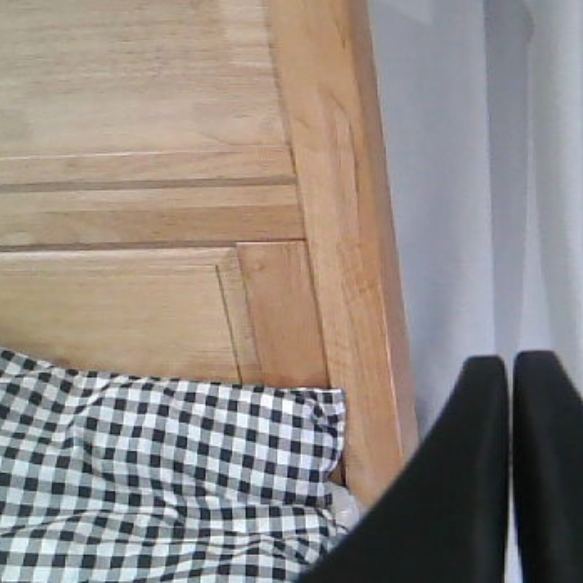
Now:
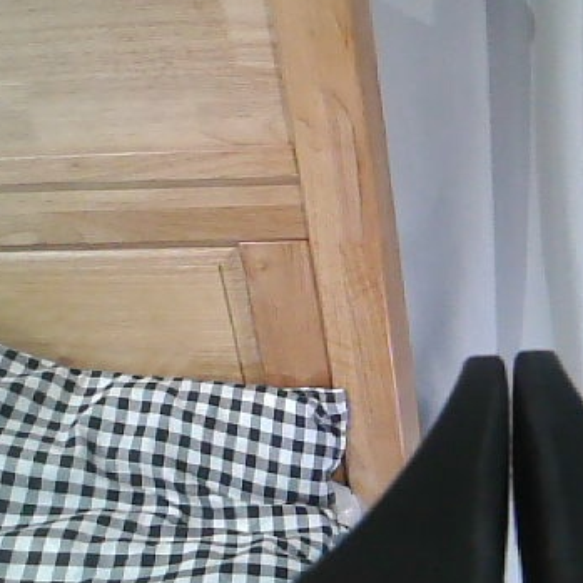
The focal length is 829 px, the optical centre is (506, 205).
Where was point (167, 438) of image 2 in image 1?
[164, 439]
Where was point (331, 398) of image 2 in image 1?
[328, 398]
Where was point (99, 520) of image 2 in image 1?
[96, 521]
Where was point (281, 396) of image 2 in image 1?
[278, 397]
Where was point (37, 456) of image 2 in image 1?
[33, 457]
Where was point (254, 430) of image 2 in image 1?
[251, 430]
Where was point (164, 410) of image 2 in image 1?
[161, 410]
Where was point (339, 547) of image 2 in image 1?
on the gripper
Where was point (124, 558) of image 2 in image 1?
[121, 559]
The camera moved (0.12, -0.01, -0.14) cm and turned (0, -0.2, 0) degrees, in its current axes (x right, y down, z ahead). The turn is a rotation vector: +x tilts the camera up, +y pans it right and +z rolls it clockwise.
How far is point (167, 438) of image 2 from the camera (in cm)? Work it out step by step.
In image 1: (164, 439)
Lens distortion: small
Without the rotation = (164, 439) rotated by (0, 0.2, 0) degrees = (167, 439)
Disparity in y = 439 - 438 = 1 px, too small to triangulate
Depth: about 72.1 cm
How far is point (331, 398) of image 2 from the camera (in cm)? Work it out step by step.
In image 1: (328, 398)
Lens distortion: small
Without the rotation = (328, 398) rotated by (0, 0.2, 0) degrees = (331, 398)
Disparity in x = 331 - 331 = 0 px, too small to triangulate
Depth: about 75.2 cm
